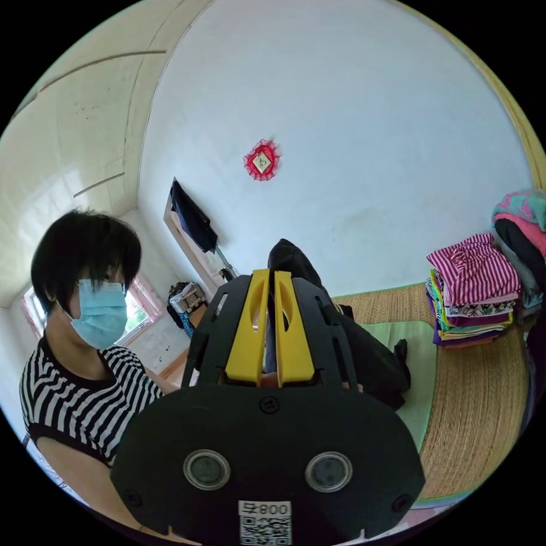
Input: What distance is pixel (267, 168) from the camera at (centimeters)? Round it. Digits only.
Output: 104
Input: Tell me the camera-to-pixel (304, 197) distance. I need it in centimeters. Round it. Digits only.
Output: 103
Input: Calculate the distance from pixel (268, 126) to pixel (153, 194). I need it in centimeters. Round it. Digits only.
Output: 227
